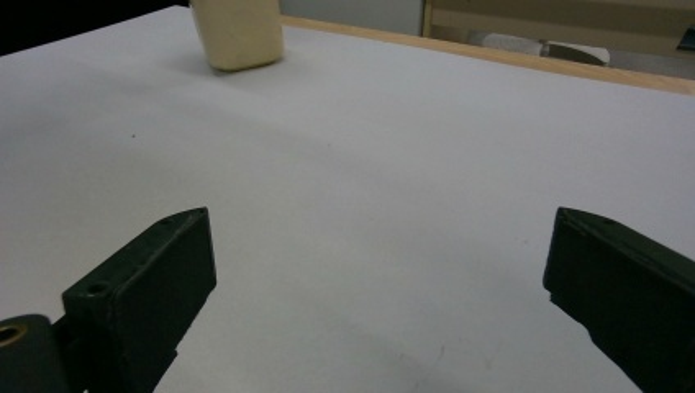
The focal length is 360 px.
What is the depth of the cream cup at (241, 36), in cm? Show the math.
Actual span ~ 8.1 cm
Opposite edges: (200, 36), (282, 36)
Span in the image = 282 - 200 = 82 px
Distance from the camera = focal length * actual span / span in the image = 360 * 8.1 / 82 = 35.6 cm
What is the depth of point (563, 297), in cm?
8.9
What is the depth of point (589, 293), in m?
0.08
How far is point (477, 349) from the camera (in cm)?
14.8
